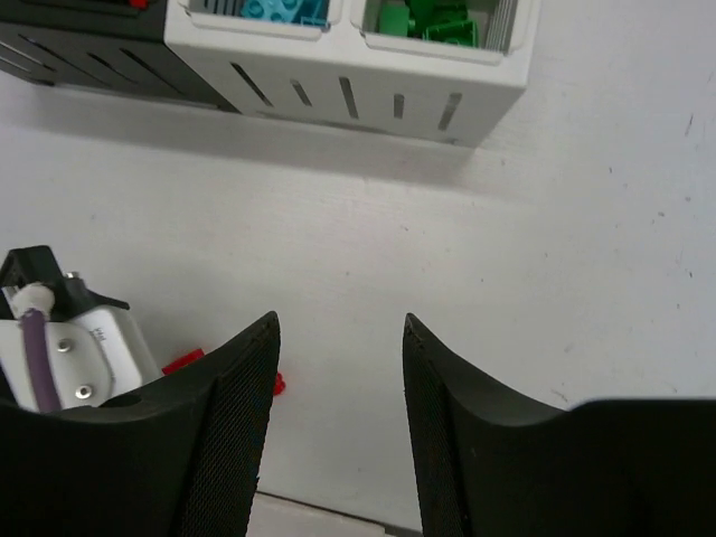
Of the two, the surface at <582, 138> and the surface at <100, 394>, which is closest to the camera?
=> Should be the surface at <100, 394>.
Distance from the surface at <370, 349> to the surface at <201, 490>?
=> Straight line: 0.289 meters.
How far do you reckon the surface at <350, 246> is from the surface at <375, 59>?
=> Somewhere around 0.163 meters.
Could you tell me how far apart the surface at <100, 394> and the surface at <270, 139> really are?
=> roughly 0.245 meters
